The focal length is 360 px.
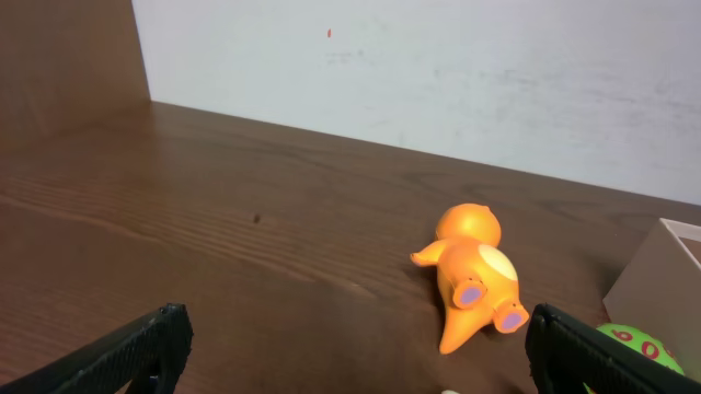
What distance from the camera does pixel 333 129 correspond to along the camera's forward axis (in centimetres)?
64.3

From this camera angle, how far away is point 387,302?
1.071 ft

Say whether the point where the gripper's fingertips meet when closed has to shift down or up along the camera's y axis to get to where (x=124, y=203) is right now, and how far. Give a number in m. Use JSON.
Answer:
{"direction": "up", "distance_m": 0.027}

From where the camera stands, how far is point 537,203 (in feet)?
1.68

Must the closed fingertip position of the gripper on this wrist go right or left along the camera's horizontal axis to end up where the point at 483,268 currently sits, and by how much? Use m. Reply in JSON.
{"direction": "right", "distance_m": 0.101}

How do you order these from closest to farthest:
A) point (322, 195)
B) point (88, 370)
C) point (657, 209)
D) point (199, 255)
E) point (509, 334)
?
point (88, 370) → point (509, 334) → point (199, 255) → point (322, 195) → point (657, 209)

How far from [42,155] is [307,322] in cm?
45.8

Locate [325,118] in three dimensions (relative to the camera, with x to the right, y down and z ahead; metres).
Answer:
(-0.049, -0.141, 0.635)

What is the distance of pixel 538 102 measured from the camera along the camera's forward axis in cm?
54.1

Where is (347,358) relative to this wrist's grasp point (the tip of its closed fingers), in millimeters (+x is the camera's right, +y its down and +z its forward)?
(-3, 91, 179)

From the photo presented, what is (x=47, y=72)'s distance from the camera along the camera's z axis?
502 millimetres

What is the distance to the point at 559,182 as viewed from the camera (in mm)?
580

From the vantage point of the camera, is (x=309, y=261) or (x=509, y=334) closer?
(x=509, y=334)

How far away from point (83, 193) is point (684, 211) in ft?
2.73

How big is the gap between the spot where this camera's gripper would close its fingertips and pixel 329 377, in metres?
0.19

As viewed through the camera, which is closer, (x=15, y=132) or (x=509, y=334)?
(x=509, y=334)

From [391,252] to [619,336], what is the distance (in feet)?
0.68

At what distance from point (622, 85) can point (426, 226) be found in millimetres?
361

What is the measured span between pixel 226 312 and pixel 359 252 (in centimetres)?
14.7

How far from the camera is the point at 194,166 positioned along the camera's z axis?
500mm

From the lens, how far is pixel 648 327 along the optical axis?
0.920 feet

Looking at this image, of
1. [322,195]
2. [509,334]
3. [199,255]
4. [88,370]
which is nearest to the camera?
[88,370]

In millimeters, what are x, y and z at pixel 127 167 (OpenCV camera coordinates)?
(-305, -40, 478)

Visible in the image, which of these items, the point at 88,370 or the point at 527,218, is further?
the point at 527,218

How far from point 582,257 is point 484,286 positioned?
9.15 inches

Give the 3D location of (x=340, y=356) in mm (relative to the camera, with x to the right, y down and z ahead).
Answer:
(-10, 123, 276)

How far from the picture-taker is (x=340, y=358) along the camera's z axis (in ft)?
0.90
